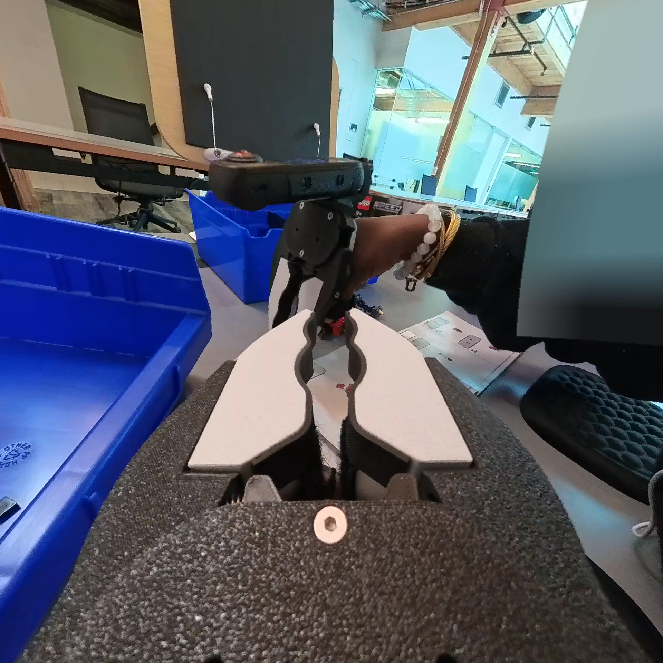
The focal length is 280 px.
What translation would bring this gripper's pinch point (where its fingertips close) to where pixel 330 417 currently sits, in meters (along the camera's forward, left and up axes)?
(0.087, 0.001, -0.080)

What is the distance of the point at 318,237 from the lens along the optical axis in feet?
0.76

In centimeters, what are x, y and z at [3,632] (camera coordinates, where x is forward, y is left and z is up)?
(8.2, 9.7, -8.9)

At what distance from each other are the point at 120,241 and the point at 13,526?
16.3 centimetres

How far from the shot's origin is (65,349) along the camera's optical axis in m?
0.22

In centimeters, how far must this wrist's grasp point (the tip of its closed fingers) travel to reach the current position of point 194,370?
16.8

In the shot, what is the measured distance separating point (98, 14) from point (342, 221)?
572.1 cm

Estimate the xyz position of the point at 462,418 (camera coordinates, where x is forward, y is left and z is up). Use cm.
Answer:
(7.4, -3.5, -2.3)

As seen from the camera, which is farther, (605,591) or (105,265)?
(105,265)

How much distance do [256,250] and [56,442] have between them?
0.24 meters

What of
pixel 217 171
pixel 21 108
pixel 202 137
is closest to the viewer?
pixel 217 171

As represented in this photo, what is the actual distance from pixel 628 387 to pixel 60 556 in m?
0.42

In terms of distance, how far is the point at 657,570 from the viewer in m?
0.18

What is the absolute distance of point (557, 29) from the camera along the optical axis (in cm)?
393.4

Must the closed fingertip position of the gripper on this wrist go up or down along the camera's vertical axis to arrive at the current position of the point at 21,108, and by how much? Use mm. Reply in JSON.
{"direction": "up", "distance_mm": 2492}

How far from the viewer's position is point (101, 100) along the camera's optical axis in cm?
212.7

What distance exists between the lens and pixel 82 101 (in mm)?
2036

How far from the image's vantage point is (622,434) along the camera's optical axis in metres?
0.26

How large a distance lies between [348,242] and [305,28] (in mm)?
538

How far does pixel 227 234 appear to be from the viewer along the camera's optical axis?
0.35 meters

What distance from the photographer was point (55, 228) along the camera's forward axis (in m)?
0.18

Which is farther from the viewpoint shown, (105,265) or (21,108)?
(21,108)

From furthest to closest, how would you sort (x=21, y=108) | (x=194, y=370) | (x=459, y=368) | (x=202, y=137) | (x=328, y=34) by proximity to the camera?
1. (x=21, y=108)
2. (x=328, y=34)
3. (x=202, y=137)
4. (x=459, y=368)
5. (x=194, y=370)

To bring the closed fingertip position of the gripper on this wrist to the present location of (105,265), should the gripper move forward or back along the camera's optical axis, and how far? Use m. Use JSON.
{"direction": "forward", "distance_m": 0.052}

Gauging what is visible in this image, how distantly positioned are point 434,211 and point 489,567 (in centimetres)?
26.6

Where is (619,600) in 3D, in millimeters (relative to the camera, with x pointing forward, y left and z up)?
(142, -147, -138)

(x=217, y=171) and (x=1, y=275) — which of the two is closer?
(x=217, y=171)
